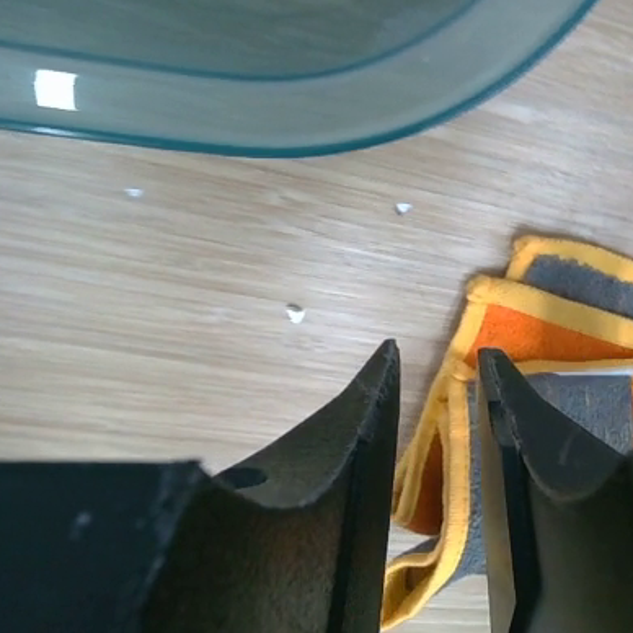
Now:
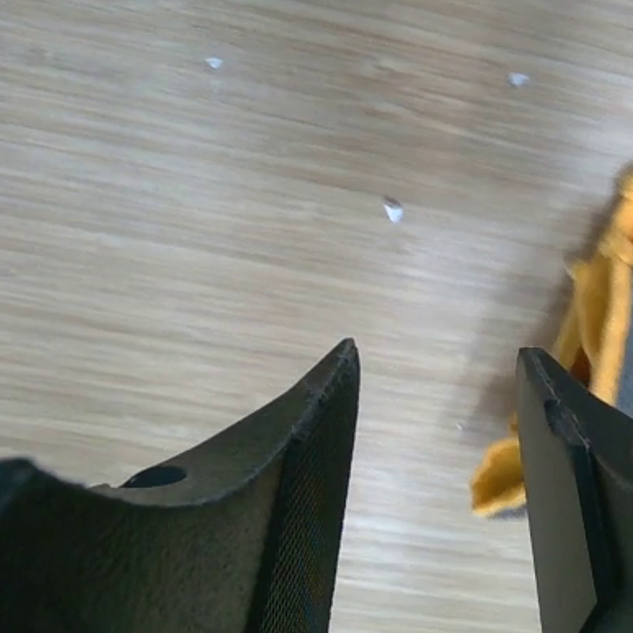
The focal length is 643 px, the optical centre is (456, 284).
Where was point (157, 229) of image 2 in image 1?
[74, 333]
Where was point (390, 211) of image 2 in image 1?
[292, 314]
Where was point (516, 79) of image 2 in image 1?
[401, 207]
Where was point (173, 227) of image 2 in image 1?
[90, 331]
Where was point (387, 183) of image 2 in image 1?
[289, 291]
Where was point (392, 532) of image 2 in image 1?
hidden
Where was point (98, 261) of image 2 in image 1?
[13, 363]
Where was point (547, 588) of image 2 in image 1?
on the gripper
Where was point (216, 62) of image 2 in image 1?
[135, 192]
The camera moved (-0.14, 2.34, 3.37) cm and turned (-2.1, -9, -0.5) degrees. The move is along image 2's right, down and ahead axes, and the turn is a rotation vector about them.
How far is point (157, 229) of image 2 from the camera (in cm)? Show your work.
Same point in image 1: (74, 333)
Lens distortion: small
With the camera's turn undone = (74, 333) rotated by (2.1, 9, 0.5) degrees = (200, 304)
Shift in y = 304 - 229 = 75 px
Pixels from centre = 304 - 284 = 20 px
Depth = (focal length · move down - pixels from centre · move ahead) / shift = (643 · 2.34 - 20 · 3.37) / 75 = (1504.62 - 67.4) / 75 = 1437.22 / 75 = 19.2 cm
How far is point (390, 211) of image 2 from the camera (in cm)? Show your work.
Same point in image 1: (292, 314)
Lens distortion: small
With the camera's turn undone = (292, 314) rotated by (2.1, 9, 0.5) degrees = (396, 289)
Shift in y = 289 - 211 = 78 px
Pixels from centre = 289 - 284 = 5 px
Depth = (focal length · move down - pixels from centre · move ahead) / shift = (643 · 2.34 - 5 · 3.37) / 78 = (1504.62 - 16.85) / 78 = 1487.77 / 78 = 19.1 cm
